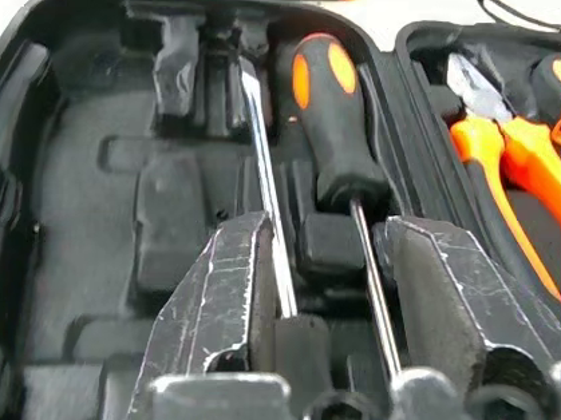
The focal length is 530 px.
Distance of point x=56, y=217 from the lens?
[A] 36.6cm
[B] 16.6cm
B
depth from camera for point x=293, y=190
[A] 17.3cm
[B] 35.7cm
A
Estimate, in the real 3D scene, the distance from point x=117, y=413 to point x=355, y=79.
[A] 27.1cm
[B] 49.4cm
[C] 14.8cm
C
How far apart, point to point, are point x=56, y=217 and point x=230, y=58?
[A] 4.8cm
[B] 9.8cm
B
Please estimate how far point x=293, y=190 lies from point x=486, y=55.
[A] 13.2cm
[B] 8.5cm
A
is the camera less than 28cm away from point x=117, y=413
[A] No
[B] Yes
B
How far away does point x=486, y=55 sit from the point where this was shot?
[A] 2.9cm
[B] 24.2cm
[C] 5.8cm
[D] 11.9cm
B
